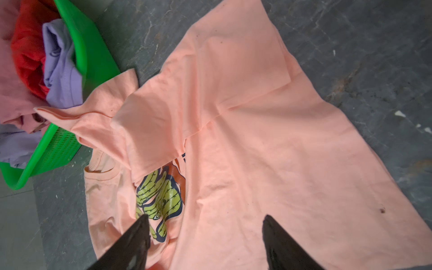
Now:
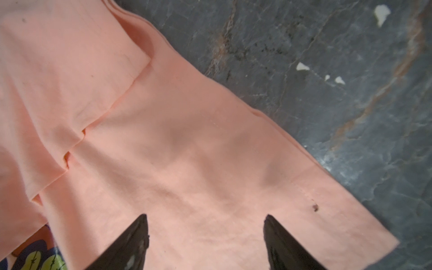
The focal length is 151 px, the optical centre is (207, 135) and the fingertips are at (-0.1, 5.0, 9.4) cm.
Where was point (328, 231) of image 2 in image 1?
[389, 231]
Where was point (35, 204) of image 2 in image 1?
[182, 143]
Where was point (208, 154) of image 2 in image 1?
[306, 149]
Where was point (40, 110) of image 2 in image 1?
[206, 91]
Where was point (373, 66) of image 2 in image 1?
out of view
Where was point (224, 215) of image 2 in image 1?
[306, 192]
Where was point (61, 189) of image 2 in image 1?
[195, 140]
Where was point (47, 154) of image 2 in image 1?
[196, 117]
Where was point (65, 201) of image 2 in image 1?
[196, 148]
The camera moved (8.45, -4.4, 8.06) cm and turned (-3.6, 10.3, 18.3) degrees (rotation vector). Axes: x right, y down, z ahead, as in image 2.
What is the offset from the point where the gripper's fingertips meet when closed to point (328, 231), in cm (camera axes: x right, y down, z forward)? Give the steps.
In image 1: (389, 231)
Lens distortion: small
With the camera's turn undone = (389, 231) rotated by (3.6, -10.3, -18.3) degrees = (345, 158)
Disparity in y = 158 - 231 = -73 px
Pixels from centre = 158 - 135 = 23 px
Depth = (focal length · move down - pixels from centre · move ahead) / disparity = (151 · (-4.4) - 23 · 8.06) / (-73) = (-664.4 - 185.38) / (-73) = -849.78 / (-73) = 11.6 cm
Right of the camera ≈ 9.3 cm
Down from the camera ≈ 6.9 cm
From the fingertips = (right, down, depth) - fingertips = (9.3, 6.9, 11.6) - (-0.1, 5.0, 9.4) = (9.4, 1.9, 2.2) cm
Between the fingers? no
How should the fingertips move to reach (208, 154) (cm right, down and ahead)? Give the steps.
In image 1: (306, 149)
Lens distortion: small
With the camera's turn undone = (306, 149) rotated by (3.6, -10.3, -18.3) degrees = (270, 114)
Disparity in x = 270 - 208 = 62 px
Pixels from centre = 270 - 207 = 63 px
Depth = (focal length · move right - pixels from centre · move ahead) / disparity = (151 · 8.45 - 63 · 8.06) / 62 = (1275.95 - 507.78) / 62 = 768.17 / 62 = 12.4 cm
Right of the camera = (x - centre x) · depth / focal length = (208 - 207) · 12.4 / 151 = 0.1 cm
Down from the camera = (y - centre y) · depth / focal length = (154 - 135) · 12.4 / 151 = 1.6 cm
From the fingertips = (right, down, depth) - fingertips = (0.1, 1.6, 12.4) - (-0.1, 5.0, 9.4) = (0.2, -3.4, 3.0) cm
Between the fingers? no
